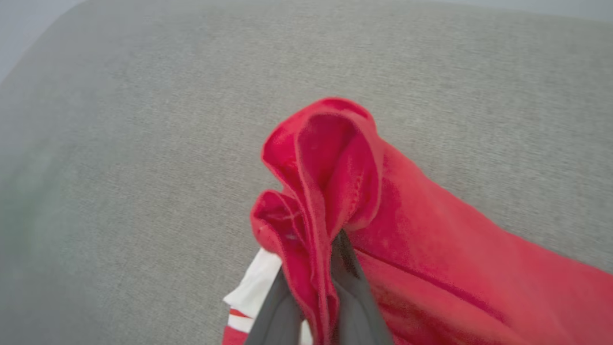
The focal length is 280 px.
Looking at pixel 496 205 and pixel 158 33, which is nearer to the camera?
pixel 496 205

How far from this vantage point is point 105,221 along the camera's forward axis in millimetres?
249

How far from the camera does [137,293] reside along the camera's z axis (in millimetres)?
216

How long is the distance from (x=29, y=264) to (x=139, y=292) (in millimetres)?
143

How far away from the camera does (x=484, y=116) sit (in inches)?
8.03

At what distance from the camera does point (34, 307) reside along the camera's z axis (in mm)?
246

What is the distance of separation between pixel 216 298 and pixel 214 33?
0.281m

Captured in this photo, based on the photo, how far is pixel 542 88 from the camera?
0.206m

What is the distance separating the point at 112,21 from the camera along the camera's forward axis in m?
0.421

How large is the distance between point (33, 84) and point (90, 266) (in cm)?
33.2

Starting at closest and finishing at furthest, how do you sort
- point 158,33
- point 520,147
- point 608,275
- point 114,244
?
point 608,275 < point 520,147 < point 114,244 < point 158,33

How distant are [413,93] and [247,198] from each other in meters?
0.155

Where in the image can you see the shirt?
(438, 255)

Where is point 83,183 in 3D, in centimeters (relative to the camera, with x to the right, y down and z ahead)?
(-21.2, 1.0, 27.4)

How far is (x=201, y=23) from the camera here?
0.348 m

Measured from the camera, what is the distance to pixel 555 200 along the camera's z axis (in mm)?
169

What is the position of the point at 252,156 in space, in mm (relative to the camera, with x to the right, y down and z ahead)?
(-44, -12, 234)

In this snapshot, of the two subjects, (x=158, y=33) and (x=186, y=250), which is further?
(x=158, y=33)
